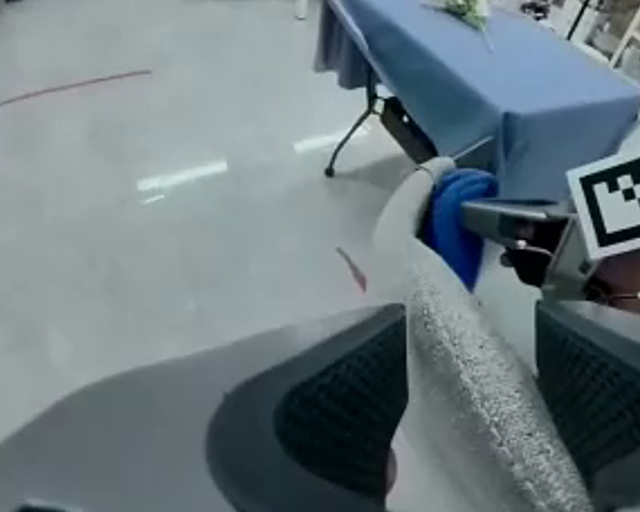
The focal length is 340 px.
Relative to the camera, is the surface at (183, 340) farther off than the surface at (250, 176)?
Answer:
no
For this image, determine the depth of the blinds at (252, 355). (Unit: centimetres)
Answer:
not in frame
